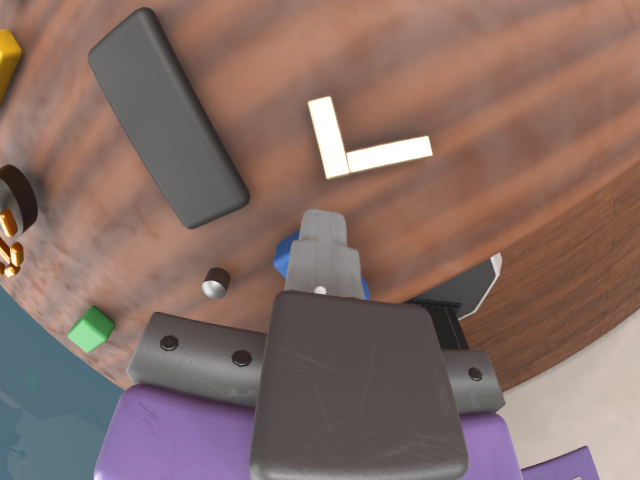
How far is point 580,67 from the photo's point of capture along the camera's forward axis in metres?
0.148

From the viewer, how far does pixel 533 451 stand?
1390mm

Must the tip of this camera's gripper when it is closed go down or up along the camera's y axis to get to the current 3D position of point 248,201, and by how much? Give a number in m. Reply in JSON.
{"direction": "up", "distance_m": 0.023}

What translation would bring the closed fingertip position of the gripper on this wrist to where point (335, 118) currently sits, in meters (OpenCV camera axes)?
(0.009, -0.067, 0.010)

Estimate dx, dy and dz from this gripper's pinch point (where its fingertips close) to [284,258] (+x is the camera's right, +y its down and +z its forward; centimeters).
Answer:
(-2.5, 1.6, 5.6)

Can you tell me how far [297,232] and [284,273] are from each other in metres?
0.032

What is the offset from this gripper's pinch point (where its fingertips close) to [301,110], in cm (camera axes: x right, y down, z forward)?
(-1.2, -8.0, 2.6)

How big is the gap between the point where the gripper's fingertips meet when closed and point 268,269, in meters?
0.112

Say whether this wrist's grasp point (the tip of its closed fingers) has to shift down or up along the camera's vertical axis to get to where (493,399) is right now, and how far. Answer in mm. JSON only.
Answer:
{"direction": "down", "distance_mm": 45}

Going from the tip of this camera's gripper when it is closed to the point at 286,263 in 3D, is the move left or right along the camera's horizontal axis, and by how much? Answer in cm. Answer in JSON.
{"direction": "left", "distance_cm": 2.4}

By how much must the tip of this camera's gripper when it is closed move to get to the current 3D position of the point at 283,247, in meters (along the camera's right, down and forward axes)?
(-0.027, 0.009, 0.066)

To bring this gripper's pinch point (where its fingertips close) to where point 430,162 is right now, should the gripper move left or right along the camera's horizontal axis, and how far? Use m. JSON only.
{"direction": "right", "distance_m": 0.078}

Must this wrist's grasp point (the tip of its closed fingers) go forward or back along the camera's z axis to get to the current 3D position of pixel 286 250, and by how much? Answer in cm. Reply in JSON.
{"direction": "forward", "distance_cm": 5.9}

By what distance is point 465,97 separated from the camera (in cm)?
17.4

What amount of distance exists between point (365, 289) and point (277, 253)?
0.255ft

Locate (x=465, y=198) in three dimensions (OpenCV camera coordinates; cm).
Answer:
(11.2, -3.2, 21.7)

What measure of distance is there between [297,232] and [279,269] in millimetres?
31

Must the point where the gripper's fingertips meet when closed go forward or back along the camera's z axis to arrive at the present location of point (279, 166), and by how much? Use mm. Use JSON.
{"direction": "forward", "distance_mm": 48}

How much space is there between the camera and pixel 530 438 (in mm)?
1475

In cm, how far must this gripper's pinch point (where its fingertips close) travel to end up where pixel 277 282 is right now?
12.0
